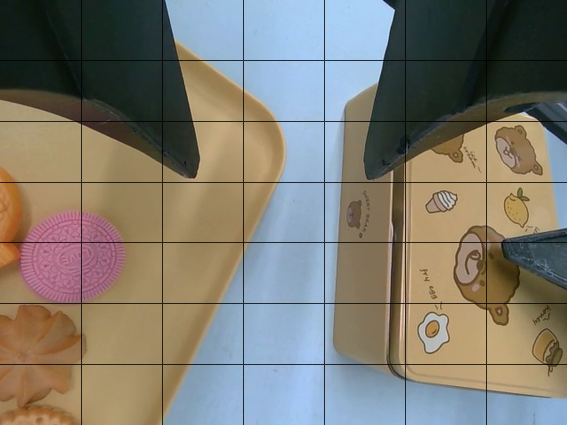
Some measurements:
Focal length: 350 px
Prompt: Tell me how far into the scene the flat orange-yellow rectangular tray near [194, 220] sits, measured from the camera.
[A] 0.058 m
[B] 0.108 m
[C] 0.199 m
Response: C

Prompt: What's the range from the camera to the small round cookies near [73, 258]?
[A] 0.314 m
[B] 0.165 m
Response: B

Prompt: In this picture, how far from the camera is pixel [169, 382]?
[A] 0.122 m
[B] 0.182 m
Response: B

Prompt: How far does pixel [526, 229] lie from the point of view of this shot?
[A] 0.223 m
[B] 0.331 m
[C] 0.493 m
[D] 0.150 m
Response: A

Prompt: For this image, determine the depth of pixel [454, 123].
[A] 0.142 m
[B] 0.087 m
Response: B

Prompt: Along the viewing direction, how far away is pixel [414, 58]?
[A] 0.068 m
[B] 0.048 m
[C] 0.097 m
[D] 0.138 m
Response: C

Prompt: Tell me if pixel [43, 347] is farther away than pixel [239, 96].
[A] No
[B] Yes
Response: A

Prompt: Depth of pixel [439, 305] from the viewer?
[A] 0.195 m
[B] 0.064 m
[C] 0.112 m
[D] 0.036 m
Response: A

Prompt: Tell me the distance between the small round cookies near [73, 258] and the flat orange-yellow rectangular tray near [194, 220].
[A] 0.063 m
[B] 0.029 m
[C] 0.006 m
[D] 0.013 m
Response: A

